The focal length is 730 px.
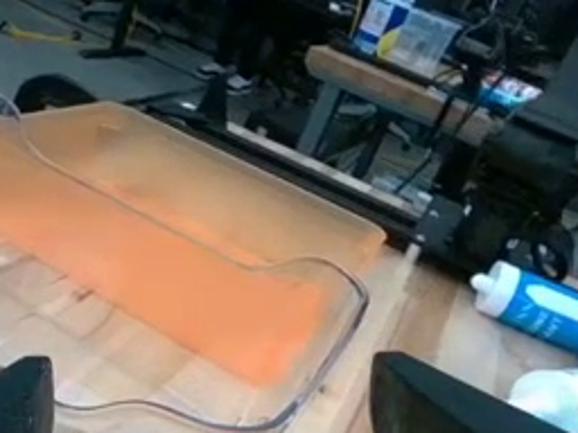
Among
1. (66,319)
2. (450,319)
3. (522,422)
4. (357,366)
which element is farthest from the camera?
(450,319)

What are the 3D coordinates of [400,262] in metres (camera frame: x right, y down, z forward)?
(0.104, 0.046, 0.738)

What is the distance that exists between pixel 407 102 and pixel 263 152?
2.306 feet

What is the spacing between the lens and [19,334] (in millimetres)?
382

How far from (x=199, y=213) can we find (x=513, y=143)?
0.32 metres

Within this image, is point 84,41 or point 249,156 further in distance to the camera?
point 84,41

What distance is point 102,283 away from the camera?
45.7cm

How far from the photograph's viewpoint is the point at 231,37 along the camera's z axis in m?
3.45

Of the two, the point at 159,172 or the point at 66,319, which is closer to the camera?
the point at 66,319

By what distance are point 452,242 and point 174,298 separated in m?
0.40

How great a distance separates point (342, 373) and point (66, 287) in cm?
19.0

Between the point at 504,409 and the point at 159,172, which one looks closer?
the point at 504,409

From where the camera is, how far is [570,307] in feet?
2.19

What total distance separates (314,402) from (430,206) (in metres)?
0.43

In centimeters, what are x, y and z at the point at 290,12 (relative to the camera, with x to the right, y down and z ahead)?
(-1.1, -88.7, 330.3)

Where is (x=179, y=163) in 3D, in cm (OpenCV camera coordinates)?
(-8.3, -4.0, 54.8)

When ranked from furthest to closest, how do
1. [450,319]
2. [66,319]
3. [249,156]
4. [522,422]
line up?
[249,156]
[450,319]
[66,319]
[522,422]

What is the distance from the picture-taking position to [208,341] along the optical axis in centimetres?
43.7

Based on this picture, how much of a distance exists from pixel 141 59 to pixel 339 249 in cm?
356.4

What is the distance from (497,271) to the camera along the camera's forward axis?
0.68m

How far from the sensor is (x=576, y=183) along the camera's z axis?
705mm

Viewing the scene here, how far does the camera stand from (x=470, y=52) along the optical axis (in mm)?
1559

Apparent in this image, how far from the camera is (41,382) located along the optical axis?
0.09 m
